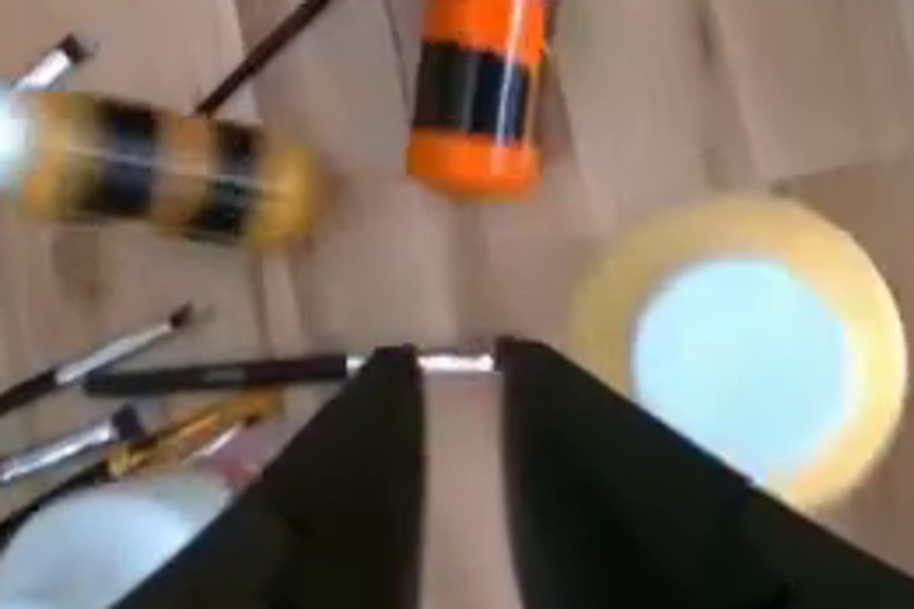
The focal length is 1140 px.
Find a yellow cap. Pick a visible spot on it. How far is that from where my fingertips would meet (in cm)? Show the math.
Where the fingertips would meet: pixel (481, 381), depth ≈ 10.9 cm
Yellow cap: pixel (744, 348), depth ≈ 14.0 cm
Forward = object depth - fingertip depth = 14.0 - 10.9 = 3.1 cm
Right of the fingertips ≈ 3.6 cm
Down from the fingertips ≈ 0.1 cm
Straight-line distance = √(forward² + right² + down²) = √(3.1² + 3.6² + 0.1²) = 4.8 cm
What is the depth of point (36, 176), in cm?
27.9
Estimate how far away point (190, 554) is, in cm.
6.6
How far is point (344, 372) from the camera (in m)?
0.319
